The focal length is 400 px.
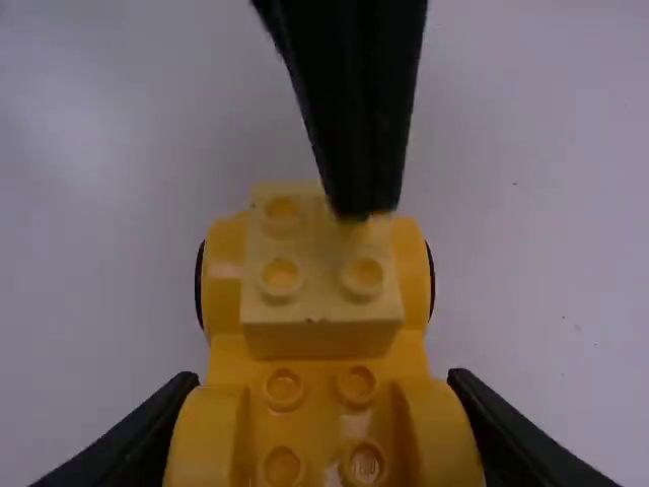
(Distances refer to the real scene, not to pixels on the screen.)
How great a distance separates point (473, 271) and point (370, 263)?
0.064 meters

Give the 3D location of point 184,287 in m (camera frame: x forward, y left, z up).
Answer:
(0.126, 0.045, -0.012)

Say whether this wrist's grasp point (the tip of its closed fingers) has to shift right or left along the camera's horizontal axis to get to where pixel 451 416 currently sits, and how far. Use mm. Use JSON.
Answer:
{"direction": "right", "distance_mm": 23}

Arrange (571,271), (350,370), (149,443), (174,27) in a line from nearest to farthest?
(149,443), (350,370), (571,271), (174,27)

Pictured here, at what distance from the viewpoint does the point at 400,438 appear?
0.079 m

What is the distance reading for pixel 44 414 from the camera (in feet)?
0.333

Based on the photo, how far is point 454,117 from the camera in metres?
0.186

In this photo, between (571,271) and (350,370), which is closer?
(350,370)

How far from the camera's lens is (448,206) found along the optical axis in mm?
150

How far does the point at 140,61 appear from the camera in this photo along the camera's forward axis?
0.683 feet

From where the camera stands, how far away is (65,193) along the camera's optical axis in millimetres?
149

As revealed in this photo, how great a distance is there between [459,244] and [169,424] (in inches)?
4.19

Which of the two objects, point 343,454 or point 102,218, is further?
point 102,218

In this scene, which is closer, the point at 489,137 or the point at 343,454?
the point at 343,454

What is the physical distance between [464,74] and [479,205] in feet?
0.316

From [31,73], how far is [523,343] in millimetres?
251

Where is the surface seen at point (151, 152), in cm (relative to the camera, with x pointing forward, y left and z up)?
(16.4, 7.2, 4.0)

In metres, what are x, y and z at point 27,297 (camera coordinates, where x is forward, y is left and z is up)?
(0.122, 0.092, -0.015)

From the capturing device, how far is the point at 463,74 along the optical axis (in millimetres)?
209

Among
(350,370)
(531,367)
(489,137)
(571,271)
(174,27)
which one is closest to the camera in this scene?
(350,370)

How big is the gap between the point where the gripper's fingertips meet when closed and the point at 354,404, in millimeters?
13

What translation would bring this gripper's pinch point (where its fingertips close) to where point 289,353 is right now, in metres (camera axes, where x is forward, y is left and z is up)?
(-0.008, 0.009, 0.012)

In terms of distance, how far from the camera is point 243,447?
75 millimetres

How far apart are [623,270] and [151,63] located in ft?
0.759

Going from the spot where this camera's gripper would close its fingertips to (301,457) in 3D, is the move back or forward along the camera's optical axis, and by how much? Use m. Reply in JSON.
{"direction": "back", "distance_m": 0.017}

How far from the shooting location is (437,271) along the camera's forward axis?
132mm

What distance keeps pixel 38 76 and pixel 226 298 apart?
18.6 cm
